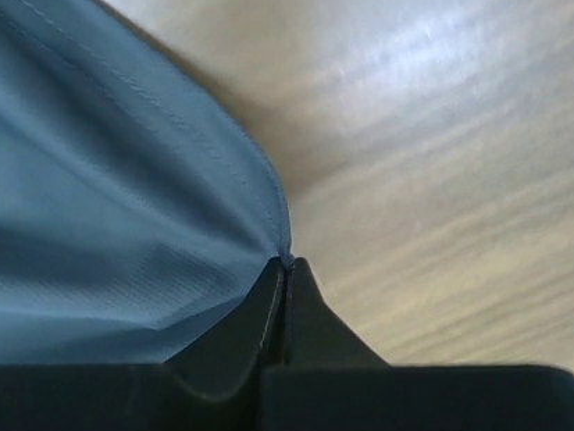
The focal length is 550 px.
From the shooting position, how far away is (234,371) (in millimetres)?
78

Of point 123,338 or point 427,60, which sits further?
point 123,338

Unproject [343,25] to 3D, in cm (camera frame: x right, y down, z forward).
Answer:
(1.6, -5.2, 14.7)

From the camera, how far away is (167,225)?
17.0 cm

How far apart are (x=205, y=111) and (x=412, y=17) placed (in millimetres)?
63

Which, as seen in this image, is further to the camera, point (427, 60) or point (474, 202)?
point (474, 202)

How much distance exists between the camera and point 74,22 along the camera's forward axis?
0.144m

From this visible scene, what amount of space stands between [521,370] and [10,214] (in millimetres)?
171

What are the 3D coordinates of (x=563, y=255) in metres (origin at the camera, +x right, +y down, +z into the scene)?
(0.100, 0.014, 0.192)

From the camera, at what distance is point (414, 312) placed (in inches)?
7.99

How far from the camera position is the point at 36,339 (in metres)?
0.198

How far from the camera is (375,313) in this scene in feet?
0.665

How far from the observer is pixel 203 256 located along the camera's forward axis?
0.178m

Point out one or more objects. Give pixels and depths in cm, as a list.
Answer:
- grey cloth (28, 181): 16.6 cm

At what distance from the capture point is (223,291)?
183 millimetres

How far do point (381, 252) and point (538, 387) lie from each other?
0.511 feet

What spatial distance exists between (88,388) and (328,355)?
0.178 ft
